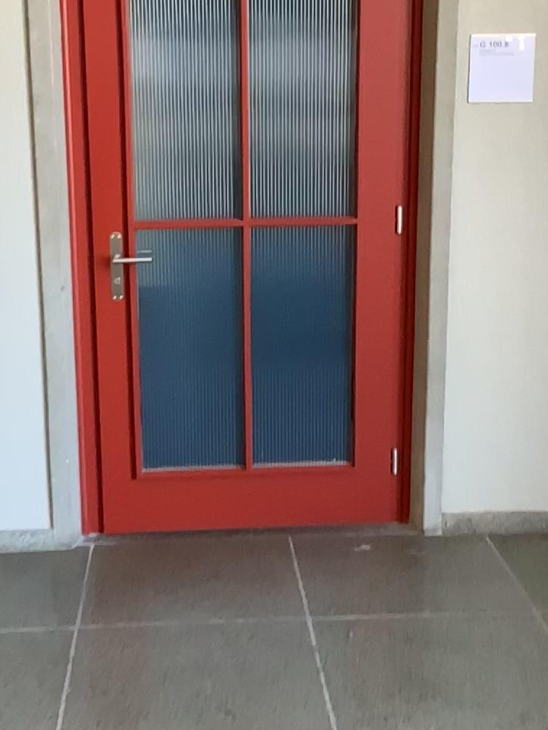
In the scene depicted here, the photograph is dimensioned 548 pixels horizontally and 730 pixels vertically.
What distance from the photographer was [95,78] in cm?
390

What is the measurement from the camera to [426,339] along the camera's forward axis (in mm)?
4139

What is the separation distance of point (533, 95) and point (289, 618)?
1863 millimetres

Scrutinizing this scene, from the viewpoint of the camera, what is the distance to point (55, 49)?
12.5 ft

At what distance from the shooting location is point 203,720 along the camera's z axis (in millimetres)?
3090

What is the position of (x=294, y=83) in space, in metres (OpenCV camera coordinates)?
(0.07, -0.93, 3.98)

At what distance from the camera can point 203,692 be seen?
3.23 meters

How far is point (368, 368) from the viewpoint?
4.19 metres

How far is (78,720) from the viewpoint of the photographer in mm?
3081

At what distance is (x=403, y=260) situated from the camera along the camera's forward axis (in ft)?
13.4

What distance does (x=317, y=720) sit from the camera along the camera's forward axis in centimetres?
309

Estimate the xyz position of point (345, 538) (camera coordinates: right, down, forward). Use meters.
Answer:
(0.25, 0.61, 4.27)

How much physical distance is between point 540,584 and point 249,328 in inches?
50.2

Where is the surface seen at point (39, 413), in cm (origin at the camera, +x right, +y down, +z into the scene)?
(-79, 16, 409)
